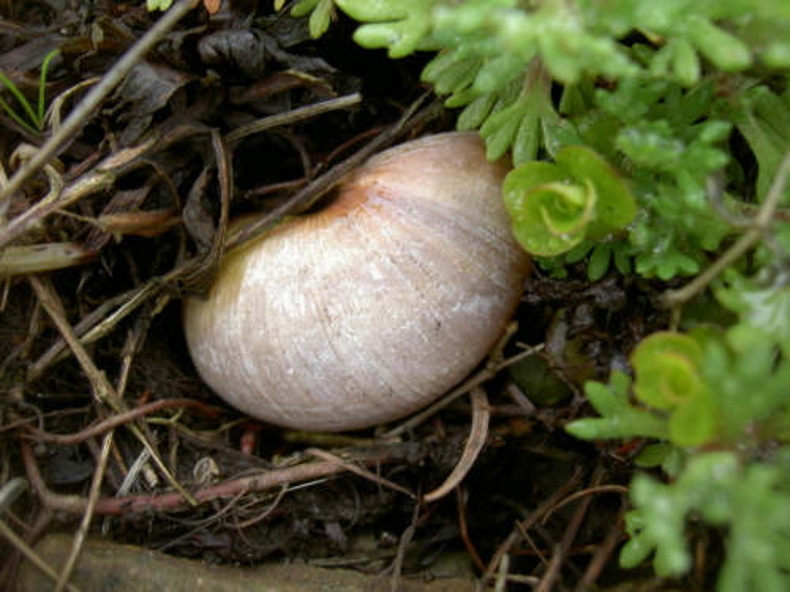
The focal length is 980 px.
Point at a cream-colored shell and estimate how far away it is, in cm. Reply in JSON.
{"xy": [365, 294], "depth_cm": 10.7}
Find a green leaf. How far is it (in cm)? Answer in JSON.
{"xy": [615, 414], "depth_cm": 9.0}
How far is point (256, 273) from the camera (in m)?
0.112
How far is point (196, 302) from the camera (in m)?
0.118
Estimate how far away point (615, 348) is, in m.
0.106
